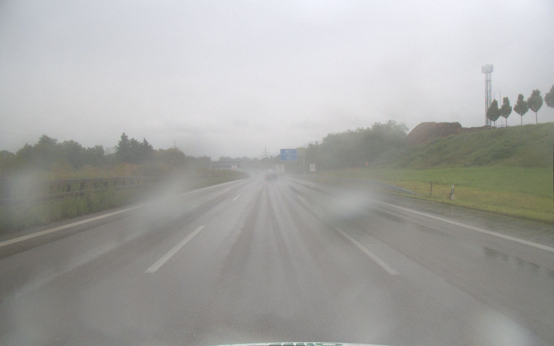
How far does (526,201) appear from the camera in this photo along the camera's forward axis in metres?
23.2

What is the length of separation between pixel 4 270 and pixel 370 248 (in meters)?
6.40

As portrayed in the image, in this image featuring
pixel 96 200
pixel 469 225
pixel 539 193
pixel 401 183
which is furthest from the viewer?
pixel 401 183

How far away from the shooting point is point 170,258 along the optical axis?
8291mm

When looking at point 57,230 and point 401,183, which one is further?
point 401,183

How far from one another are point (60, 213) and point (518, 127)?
2881 inches

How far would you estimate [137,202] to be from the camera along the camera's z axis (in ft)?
73.5

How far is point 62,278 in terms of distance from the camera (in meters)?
6.61

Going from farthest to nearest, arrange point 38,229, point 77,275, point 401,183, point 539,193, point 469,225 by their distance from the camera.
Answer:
point 401,183, point 539,193, point 469,225, point 38,229, point 77,275

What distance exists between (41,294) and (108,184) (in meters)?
15.8

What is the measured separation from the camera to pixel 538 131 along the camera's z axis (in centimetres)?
6128

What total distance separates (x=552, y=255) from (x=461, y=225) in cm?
511

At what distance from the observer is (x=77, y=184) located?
659 inches

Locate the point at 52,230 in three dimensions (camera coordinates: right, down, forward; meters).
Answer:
(-5.84, 1.47, 11.87)

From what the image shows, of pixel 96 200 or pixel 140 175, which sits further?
pixel 140 175

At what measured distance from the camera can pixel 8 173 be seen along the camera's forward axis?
12963 millimetres

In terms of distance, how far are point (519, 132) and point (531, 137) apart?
7.48m

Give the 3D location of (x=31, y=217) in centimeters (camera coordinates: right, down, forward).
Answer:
(-680, 123, 1265)

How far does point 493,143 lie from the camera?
7151 cm

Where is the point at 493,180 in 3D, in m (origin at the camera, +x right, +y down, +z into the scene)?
(16.22, 0.76, 35.66)

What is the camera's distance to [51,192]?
48.6ft

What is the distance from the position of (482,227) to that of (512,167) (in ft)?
136

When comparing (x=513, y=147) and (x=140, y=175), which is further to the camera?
(x=513, y=147)
